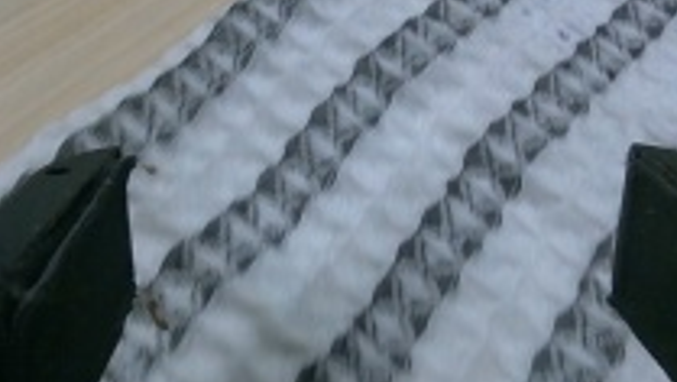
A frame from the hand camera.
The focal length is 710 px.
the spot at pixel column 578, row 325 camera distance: 0.156 metres
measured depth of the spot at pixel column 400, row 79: 0.183 metres
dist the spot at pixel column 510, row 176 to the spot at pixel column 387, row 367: 0.056 metres
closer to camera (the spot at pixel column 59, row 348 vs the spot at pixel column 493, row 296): The spot at pixel column 59, row 348
